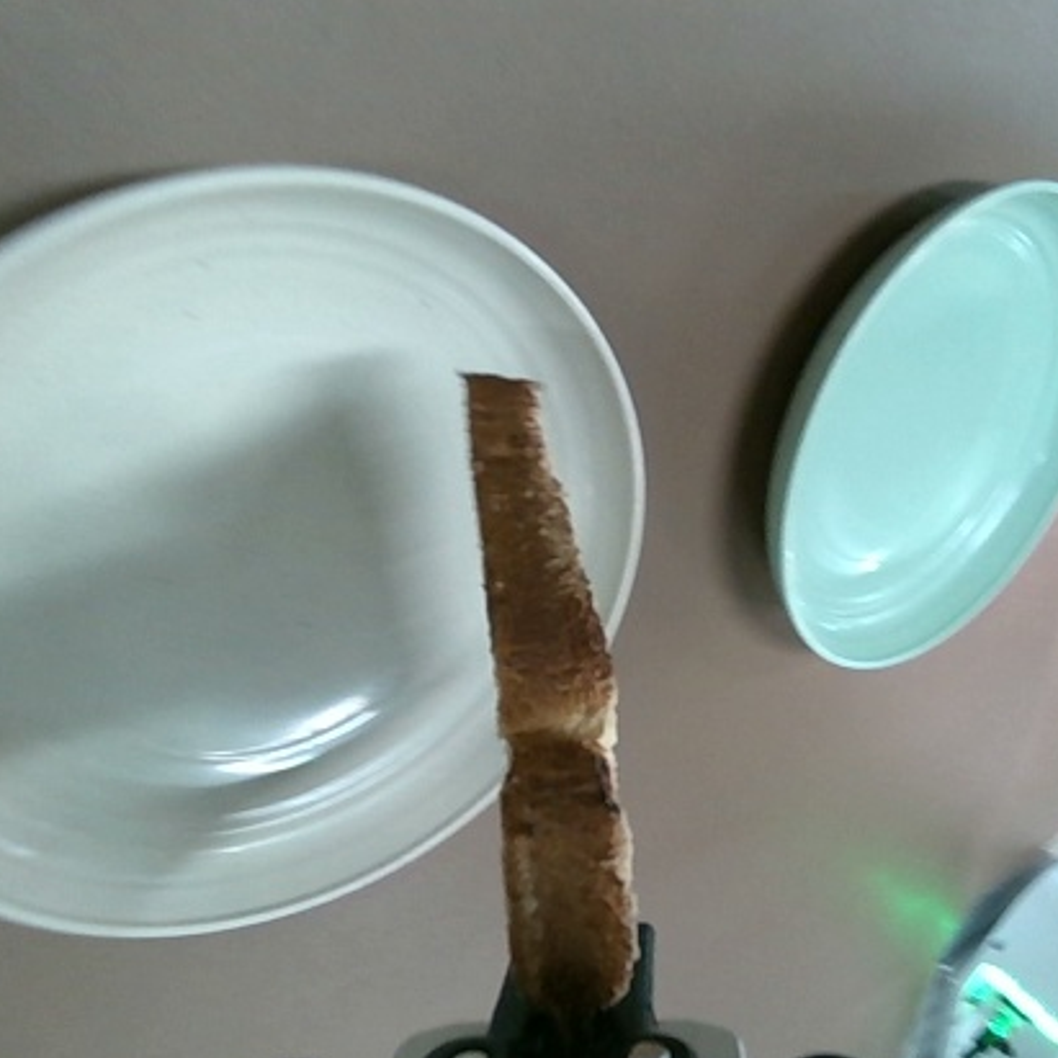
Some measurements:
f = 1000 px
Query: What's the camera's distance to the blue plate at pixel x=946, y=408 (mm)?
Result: approximately 419 mm
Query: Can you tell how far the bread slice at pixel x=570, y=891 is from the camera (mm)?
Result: approximately 127 mm
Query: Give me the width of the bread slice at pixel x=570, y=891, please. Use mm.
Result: approximately 16 mm
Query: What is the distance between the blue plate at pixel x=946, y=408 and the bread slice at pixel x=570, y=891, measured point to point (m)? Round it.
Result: approximately 0.34 m
